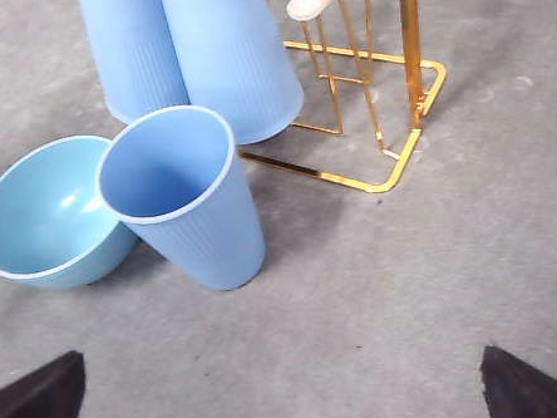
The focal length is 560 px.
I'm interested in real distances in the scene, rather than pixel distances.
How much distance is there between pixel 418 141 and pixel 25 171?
29.2 cm

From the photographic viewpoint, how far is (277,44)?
37.1cm

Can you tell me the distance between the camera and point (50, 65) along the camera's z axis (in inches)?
23.48

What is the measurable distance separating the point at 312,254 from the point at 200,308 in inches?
3.35

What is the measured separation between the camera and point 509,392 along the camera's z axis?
0.106 m

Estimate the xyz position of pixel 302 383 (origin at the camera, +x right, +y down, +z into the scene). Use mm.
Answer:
(15, 104, 334)

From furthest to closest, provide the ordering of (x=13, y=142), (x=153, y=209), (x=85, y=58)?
(x=85, y=58) > (x=13, y=142) > (x=153, y=209)

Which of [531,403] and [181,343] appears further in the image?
[181,343]

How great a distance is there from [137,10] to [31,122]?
0.782 feet

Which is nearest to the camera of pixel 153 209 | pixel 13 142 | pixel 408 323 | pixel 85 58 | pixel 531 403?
pixel 531 403

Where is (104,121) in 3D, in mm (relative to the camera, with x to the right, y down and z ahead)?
(-159, -80, 523)

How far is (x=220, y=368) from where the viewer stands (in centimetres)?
35.3

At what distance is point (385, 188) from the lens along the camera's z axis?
0.396 metres

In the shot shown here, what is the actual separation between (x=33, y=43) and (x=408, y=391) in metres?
0.545

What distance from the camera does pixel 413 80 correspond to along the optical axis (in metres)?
0.383

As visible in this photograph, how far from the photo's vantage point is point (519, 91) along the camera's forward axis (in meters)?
0.415

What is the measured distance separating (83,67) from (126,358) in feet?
1.088

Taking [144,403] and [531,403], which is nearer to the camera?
[531,403]

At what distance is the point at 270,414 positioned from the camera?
328 millimetres

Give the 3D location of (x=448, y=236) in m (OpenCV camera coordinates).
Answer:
(0.110, 0.018, 0.363)

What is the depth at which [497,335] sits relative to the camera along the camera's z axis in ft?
1.049

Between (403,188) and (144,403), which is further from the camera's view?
(403,188)

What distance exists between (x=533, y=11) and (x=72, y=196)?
0.392 meters
